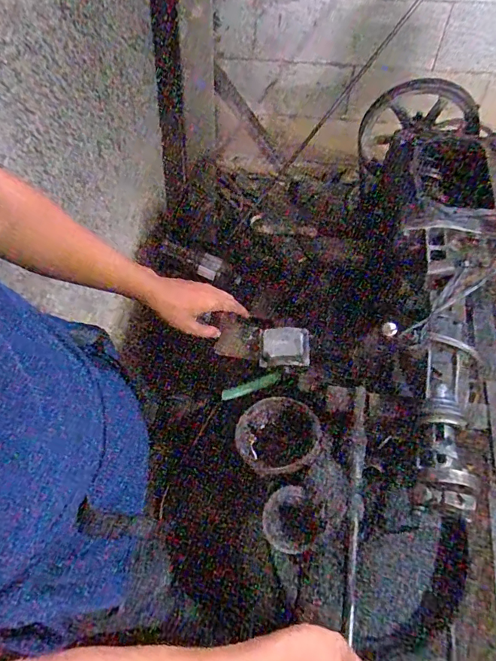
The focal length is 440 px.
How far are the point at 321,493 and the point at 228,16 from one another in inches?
60.10

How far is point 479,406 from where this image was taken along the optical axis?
64.6 centimetres

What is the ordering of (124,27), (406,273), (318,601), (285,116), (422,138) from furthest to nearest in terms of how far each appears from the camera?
(285,116)
(124,27)
(422,138)
(406,273)
(318,601)

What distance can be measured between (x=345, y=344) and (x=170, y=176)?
107.6 centimetres

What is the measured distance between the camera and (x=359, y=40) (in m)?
1.413

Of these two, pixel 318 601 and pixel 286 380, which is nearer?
pixel 318 601

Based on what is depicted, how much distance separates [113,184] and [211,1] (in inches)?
26.63

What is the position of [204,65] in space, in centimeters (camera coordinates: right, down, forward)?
(-15.1, -90.7, 152.2)

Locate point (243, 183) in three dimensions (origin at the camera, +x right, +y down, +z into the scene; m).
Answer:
(-0.019, -0.557, 1.684)

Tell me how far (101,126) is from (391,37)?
0.915 meters

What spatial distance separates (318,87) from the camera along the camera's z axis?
1.536 m

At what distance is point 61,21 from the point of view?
0.922 meters

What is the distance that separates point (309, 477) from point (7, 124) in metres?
0.819

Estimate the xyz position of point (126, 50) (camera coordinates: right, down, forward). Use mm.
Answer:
(-327, -754, 1196)

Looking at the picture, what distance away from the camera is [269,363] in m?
0.774

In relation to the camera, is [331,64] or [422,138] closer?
[422,138]

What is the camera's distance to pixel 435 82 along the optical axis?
82.2cm

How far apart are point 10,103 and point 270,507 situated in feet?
2.791

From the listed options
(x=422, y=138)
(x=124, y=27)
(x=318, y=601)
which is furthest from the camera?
(x=124, y=27)

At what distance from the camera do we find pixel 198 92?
162.2 centimetres

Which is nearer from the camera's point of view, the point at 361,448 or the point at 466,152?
the point at 361,448

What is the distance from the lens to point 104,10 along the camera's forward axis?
1.090m

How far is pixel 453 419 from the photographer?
1.888 ft
